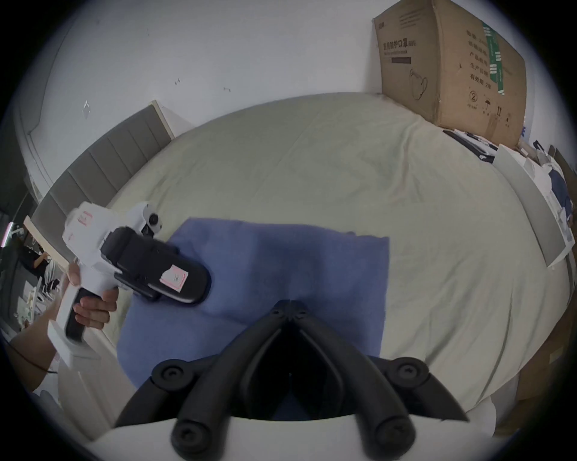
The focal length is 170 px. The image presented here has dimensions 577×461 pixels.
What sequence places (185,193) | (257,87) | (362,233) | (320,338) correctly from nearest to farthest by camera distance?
(320,338) → (362,233) → (185,193) → (257,87)

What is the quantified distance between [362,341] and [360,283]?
0.148ft

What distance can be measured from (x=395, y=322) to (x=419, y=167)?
0.24 meters

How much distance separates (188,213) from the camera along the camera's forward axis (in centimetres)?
24.9

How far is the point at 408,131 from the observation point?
29.3 centimetres

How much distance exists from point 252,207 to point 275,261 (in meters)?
0.10

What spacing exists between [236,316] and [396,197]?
216 millimetres

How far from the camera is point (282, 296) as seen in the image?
0.425 feet

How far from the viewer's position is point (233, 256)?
0.501 feet

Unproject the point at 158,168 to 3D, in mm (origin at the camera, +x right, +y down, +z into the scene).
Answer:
(-510, -247, 518)

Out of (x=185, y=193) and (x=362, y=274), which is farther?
(x=185, y=193)

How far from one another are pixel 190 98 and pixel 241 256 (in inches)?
51.40

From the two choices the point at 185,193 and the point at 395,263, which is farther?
the point at 185,193

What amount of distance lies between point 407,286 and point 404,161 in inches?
8.20

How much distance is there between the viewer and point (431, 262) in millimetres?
125

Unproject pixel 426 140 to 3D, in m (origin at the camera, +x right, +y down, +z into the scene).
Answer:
(0.307, -0.202, 0.262)

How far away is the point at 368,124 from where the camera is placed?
13.31 inches

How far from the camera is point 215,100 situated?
2.770 ft

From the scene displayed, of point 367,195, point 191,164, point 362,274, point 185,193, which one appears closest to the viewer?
point 362,274

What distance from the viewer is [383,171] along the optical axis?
0.708 feet

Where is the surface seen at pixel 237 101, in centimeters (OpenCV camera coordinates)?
(-31.8, -81.9, 84.9)

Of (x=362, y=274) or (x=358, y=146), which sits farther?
(x=358, y=146)

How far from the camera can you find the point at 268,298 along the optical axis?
0.13 meters
